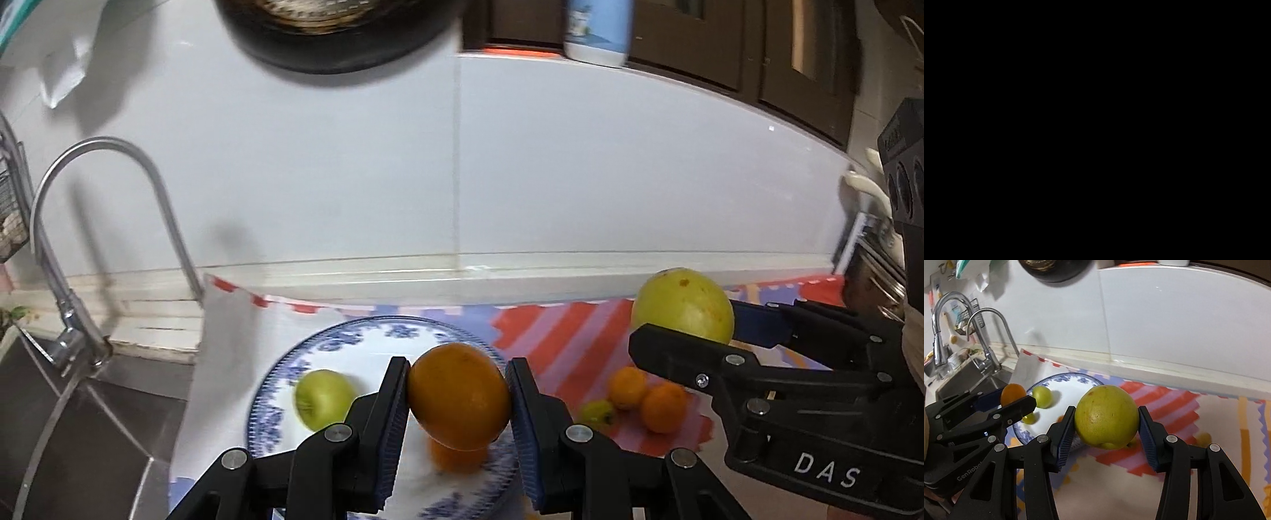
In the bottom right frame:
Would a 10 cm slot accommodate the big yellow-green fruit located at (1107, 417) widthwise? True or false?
true

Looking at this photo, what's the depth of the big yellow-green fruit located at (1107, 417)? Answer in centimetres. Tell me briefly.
Looks like 9.5 cm.

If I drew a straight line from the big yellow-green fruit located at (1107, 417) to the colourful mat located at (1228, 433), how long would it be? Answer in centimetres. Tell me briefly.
Around 26.9 cm, point to point.

